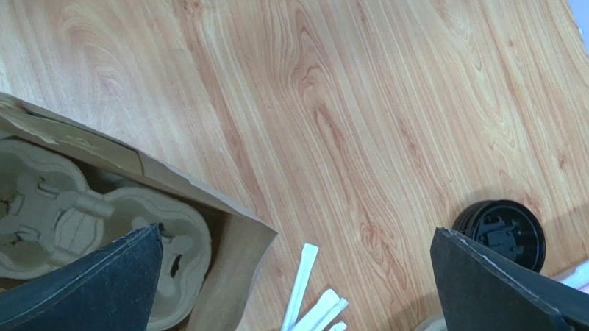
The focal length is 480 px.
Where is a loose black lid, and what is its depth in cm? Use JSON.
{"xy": [499, 235], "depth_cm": 48.8}
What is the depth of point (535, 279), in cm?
10.0
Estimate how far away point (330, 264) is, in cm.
48.1
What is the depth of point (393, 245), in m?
0.50
